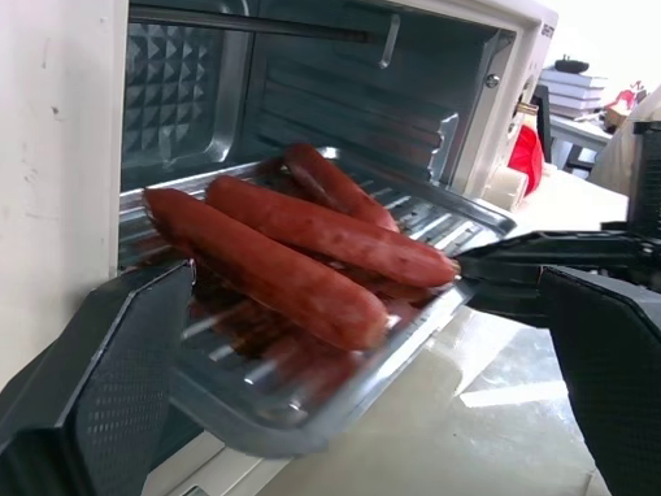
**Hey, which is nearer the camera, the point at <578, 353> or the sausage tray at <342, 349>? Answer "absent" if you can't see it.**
the point at <578, 353>

